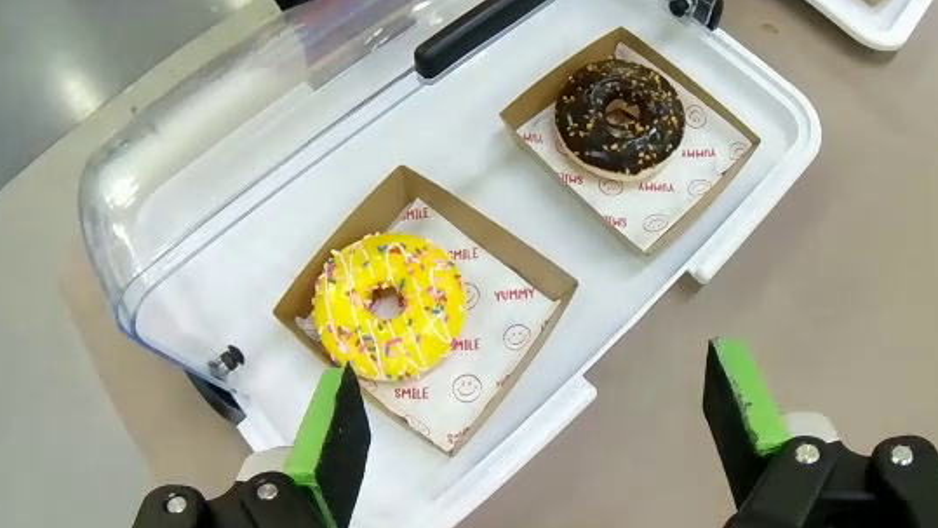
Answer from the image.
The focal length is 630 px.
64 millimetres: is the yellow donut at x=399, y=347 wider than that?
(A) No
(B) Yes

B

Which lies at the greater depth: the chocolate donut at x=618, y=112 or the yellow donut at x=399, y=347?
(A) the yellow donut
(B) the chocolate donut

B

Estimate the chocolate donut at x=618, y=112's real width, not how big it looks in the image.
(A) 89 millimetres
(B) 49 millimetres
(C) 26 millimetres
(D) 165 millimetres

A

